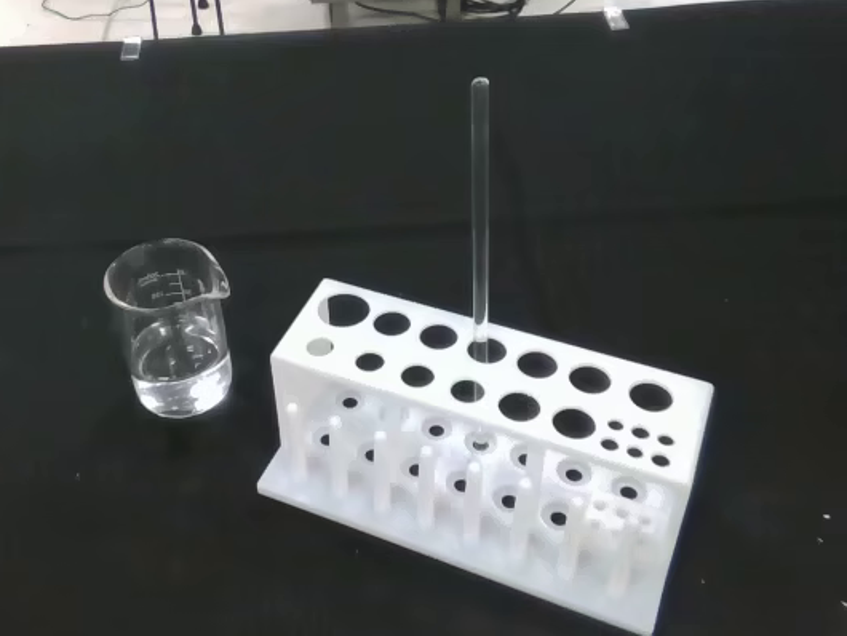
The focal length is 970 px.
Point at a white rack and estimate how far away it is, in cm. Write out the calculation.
Position in the image: (488, 459)
Edge pixels: (275, 399), (684, 511)
Size in pixels = √((684 - 275)² + (511 - 399)²) = 424 px
Physical size ≈ 22.9 cm
Depth = focal length · physical size / size in pixels = 970 · 22.9 / 424 = 52.4 cm
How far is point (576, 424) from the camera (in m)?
0.512
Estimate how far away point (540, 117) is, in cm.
87.8
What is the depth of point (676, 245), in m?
0.735
